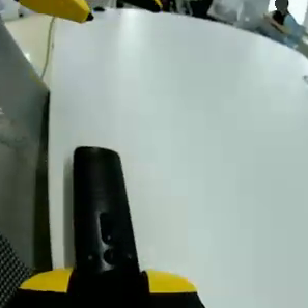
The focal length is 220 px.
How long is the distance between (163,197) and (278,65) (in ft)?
1.821

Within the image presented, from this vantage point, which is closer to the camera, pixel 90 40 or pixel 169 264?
pixel 169 264

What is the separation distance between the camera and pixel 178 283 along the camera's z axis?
0.087 metres

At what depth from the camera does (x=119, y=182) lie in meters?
0.139

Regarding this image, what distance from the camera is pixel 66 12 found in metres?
0.092

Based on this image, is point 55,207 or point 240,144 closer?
point 55,207

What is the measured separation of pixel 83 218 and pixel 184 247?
0.239 ft

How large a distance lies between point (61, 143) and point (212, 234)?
5.72 inches

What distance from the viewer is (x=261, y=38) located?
2.393 ft

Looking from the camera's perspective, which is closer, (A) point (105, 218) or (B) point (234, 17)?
(A) point (105, 218)

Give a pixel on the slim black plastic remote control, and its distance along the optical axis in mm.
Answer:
(103, 240), 110 mm

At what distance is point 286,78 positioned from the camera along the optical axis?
1.468 feet

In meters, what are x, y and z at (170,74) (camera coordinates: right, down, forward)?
(0.027, -0.114, 0.302)

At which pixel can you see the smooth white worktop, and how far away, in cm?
(240, 157), 21.5 cm

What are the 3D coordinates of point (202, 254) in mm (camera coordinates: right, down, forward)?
(37, 69, 142)

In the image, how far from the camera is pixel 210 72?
0.338m

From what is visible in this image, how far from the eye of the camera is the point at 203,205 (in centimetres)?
16.8

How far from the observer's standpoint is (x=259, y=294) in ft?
0.417

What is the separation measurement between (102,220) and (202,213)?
0.271 feet
